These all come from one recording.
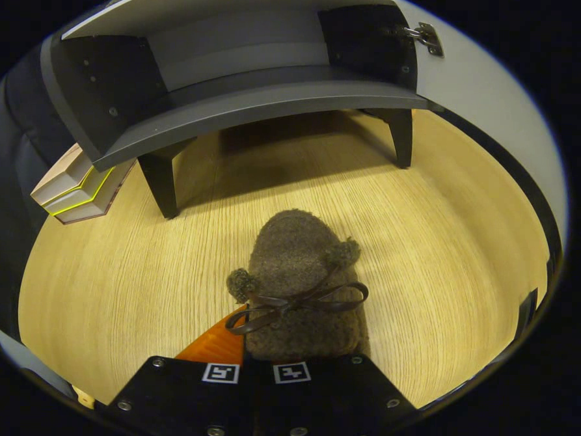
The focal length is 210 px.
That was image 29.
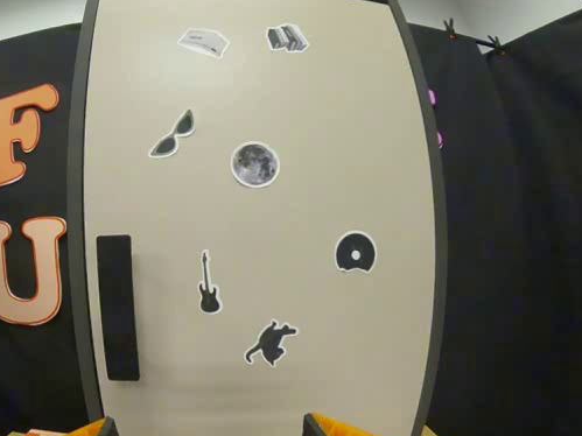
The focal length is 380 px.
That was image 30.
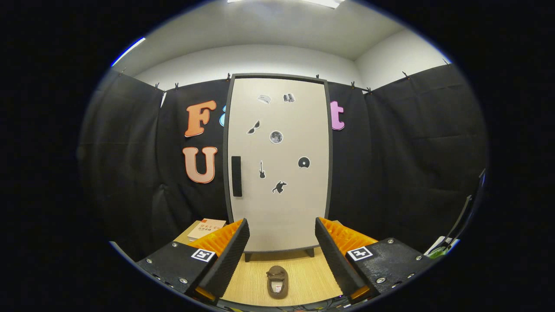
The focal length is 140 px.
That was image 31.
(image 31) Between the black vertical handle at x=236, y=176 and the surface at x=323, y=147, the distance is 32.6 cm.
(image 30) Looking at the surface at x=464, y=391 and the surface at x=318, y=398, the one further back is the surface at x=464, y=391.
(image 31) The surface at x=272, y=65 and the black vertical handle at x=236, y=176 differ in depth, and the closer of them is the black vertical handle at x=236, y=176.
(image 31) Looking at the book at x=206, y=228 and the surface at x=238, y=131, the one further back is the book at x=206, y=228.
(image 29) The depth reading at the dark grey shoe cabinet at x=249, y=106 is 14.6 cm.
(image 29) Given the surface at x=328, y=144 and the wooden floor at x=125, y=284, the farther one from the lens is the surface at x=328, y=144.
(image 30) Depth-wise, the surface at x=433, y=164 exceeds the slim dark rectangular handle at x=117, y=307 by 11.3 cm.
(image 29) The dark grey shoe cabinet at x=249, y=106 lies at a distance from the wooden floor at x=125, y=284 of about 23.6 cm.
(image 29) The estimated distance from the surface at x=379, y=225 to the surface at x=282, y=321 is 15.2 cm.
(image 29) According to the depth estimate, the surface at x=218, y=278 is 17.5 cm from the camera.
